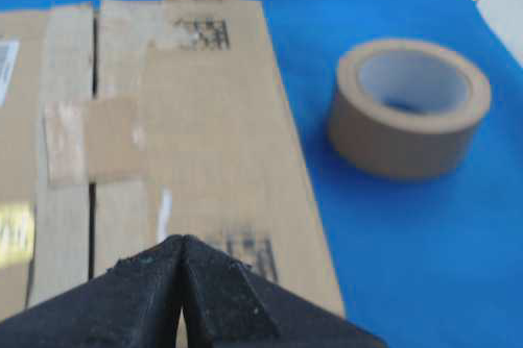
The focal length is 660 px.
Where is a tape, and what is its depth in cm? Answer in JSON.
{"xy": [410, 99], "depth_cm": 50.0}
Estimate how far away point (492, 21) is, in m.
0.59
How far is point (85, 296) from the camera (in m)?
0.10
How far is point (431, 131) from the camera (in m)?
0.43
